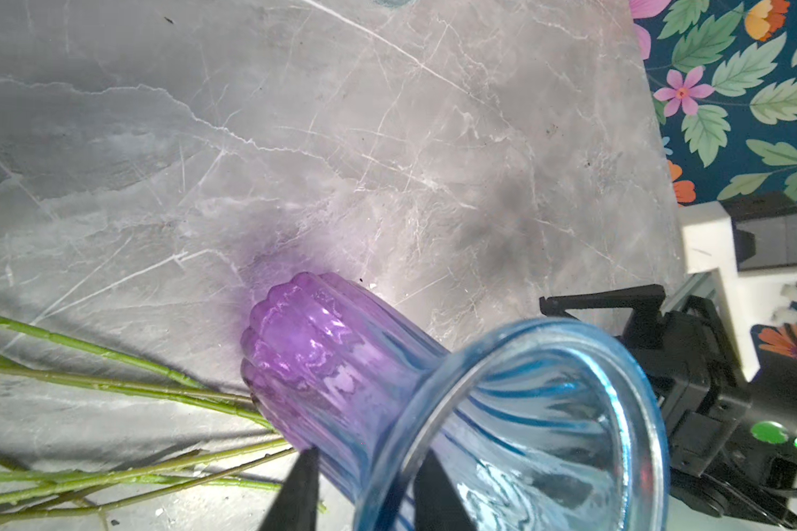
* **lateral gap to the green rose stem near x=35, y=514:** Left 20.2 cm
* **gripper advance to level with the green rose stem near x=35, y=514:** 7.2 cm
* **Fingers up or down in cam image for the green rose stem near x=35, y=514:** Down
